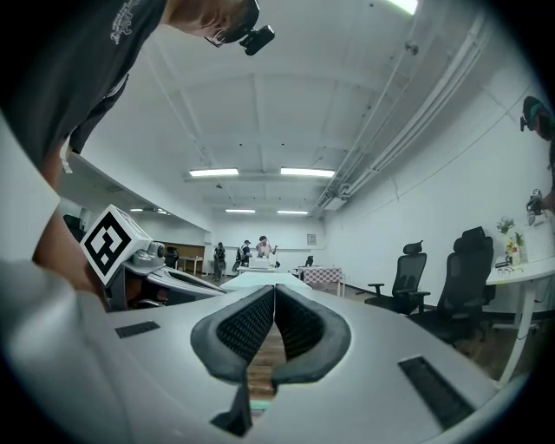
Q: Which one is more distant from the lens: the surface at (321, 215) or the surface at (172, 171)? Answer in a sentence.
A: The surface at (321, 215) is the more distant one.
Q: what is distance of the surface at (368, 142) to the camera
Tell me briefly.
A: Maybe 7.3 ft.
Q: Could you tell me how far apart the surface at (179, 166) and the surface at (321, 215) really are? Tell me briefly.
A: 20.1 ft
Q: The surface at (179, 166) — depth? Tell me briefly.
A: 11.3 ft.
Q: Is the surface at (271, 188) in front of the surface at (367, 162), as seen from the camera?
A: no
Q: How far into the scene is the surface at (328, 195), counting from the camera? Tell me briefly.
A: 13.3 ft, roughly.
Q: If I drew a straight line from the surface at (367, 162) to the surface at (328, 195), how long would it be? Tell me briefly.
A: About 5.1 ft.
